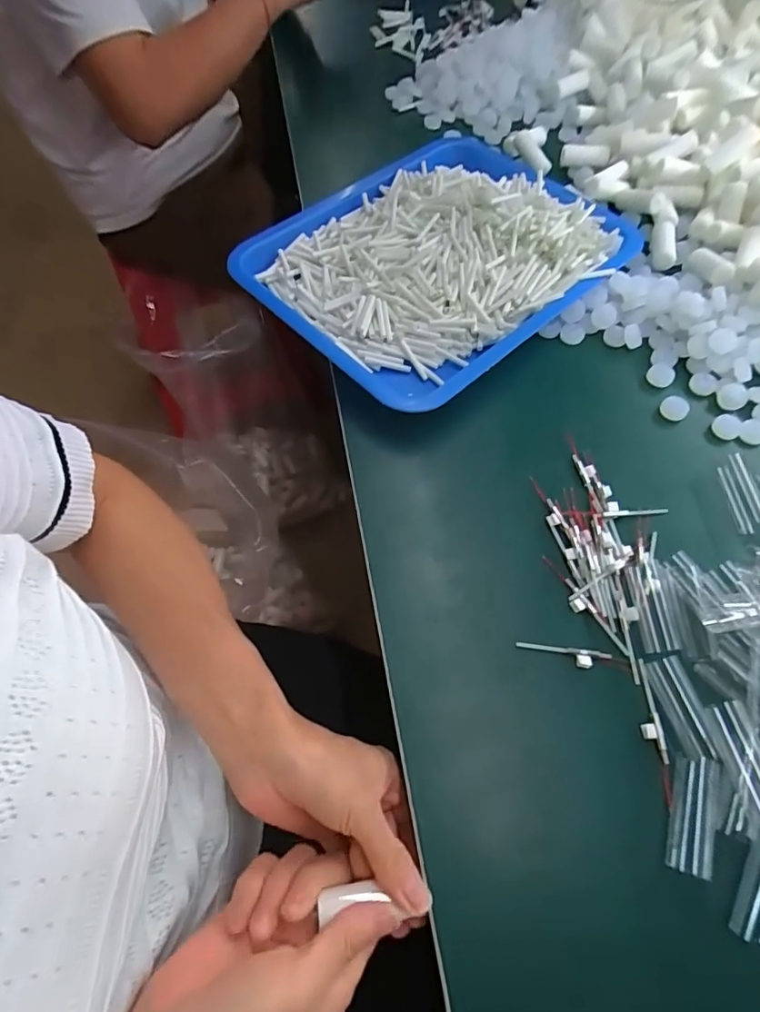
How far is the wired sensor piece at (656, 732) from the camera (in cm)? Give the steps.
Endpoints: (639, 667), (671, 798)
True size ≈ 8.2 cm
Apparent size = sqrt((671 - 639)^2 + (798 - 667)^2) = 135 px
Focal length ≈ 500 px
Depth = focal length * true size / apparent size = 500 * 8.2 / 135 = 30.4 cm
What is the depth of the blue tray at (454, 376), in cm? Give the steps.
Endpoints: (366, 393), (606, 206)
True size ≈ 28.6 cm
Apparent size = sqrt((606 - 366)^2 + (393 - 206)^2) = 304 px
Depth = focal length * true size / apparent size = 500 * 28.6 / 304 = 47.0 cm
